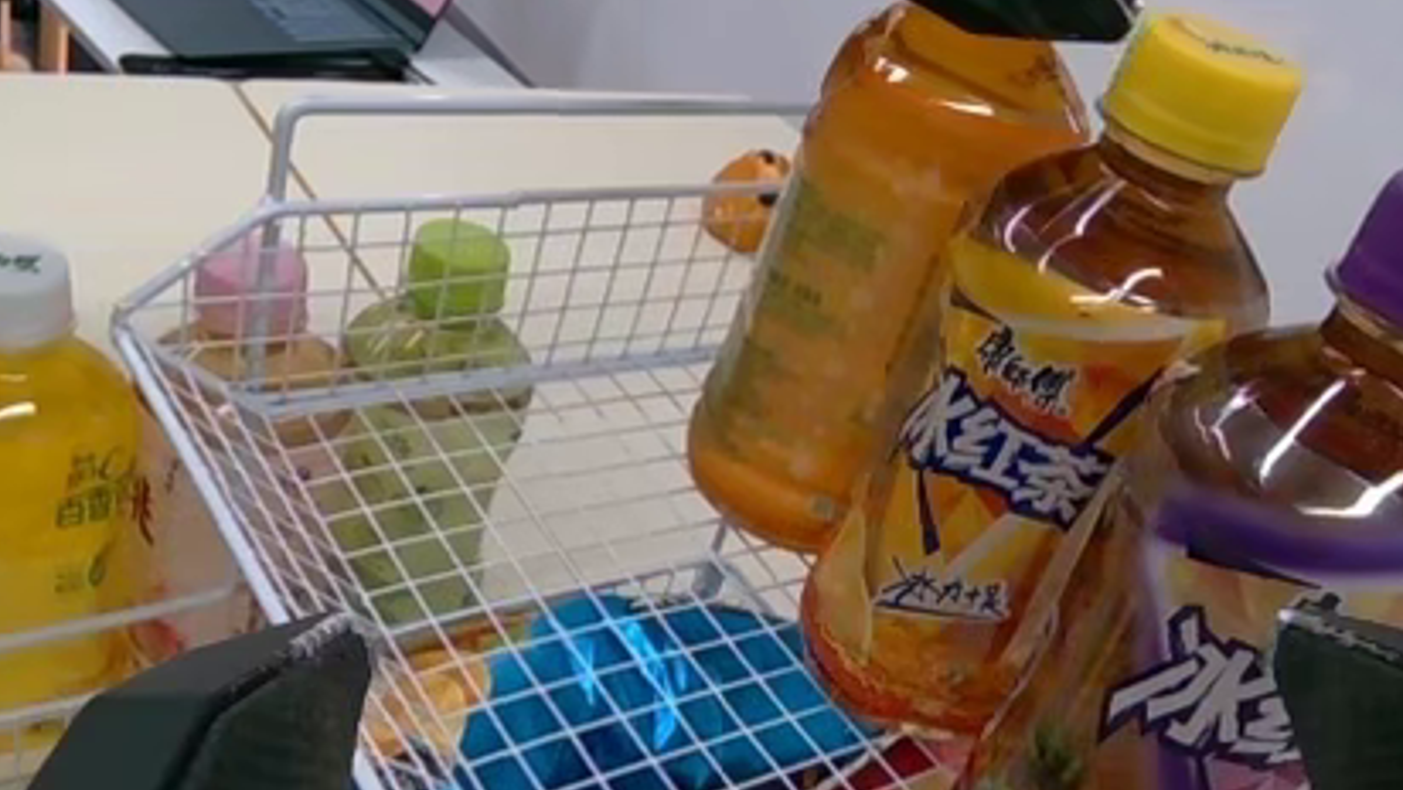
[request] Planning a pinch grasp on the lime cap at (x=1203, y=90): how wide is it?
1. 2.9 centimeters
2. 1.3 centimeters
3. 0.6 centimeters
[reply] 1
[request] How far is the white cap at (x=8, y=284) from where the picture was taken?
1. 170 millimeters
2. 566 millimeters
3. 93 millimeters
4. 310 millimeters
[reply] 4
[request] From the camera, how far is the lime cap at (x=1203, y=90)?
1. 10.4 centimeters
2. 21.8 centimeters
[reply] 2
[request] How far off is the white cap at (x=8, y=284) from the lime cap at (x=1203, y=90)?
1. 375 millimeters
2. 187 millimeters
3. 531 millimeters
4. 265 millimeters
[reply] 4
